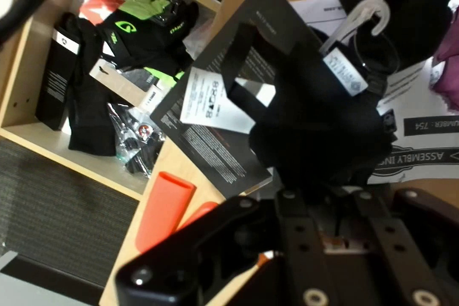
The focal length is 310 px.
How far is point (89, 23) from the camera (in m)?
0.503
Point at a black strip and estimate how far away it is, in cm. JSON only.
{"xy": [24, 269], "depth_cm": 127.9}
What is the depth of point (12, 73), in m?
0.465
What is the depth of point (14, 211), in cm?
125.8
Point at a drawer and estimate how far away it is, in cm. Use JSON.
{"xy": [1, 117], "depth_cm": 48.5}
